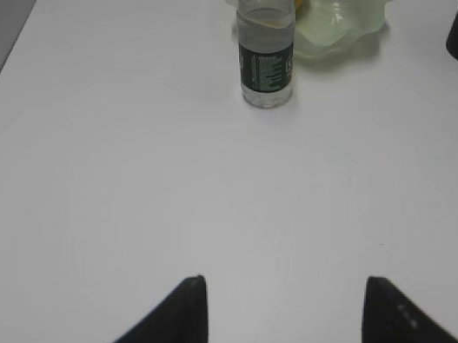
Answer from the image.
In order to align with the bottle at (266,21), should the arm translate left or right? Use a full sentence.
Measured against the claw, the bottle at (266,21) lies left.
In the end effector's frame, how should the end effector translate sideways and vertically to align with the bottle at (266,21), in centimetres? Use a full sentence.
To line the gripper up with the bottle at (266,21) in its own frame, it should move 1.3 centimetres left and 7.9 centimetres up.
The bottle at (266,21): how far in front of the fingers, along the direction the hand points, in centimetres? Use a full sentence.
Only counting the approach direction, the bottle at (266,21) is forward of the fingertip plane by 34.2 centimetres.
